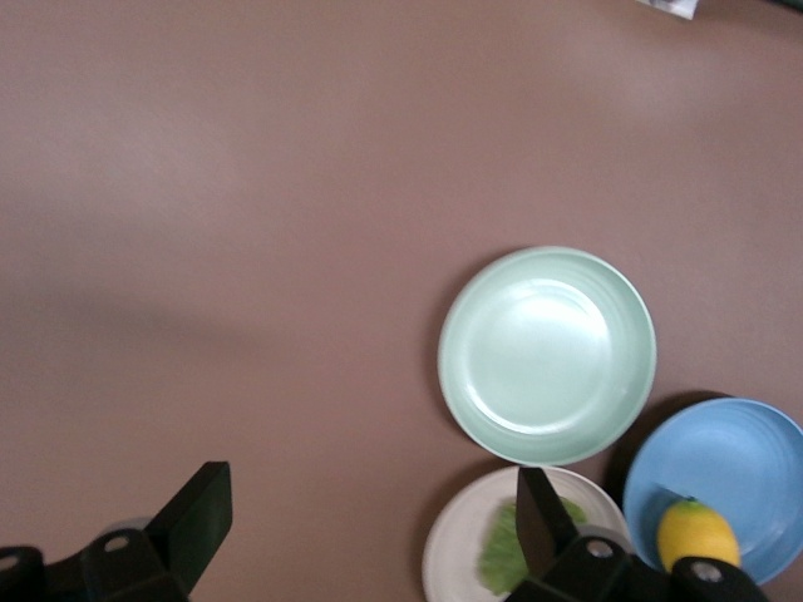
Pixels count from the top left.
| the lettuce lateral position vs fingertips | 10.3cm right. |
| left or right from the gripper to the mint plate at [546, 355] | Right. |
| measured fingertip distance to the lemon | 40.3cm. |
